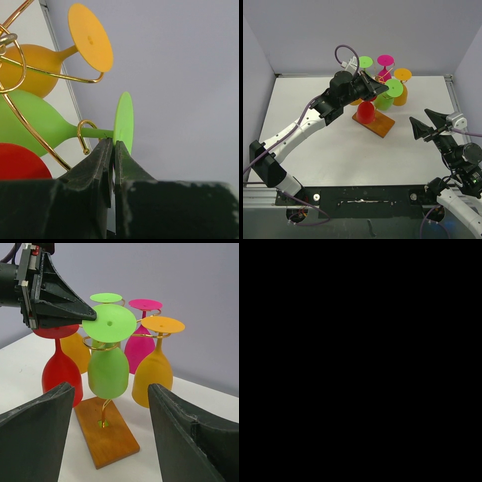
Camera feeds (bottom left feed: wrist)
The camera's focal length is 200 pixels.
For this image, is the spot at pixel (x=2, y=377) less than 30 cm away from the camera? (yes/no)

no

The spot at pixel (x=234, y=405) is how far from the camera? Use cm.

66.6 cm

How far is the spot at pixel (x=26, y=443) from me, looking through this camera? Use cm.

6.8 cm

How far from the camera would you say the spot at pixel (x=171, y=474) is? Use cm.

9.4 cm

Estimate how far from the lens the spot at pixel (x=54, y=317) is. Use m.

0.263 m

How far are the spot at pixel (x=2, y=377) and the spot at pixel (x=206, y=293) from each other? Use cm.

76.0 cm

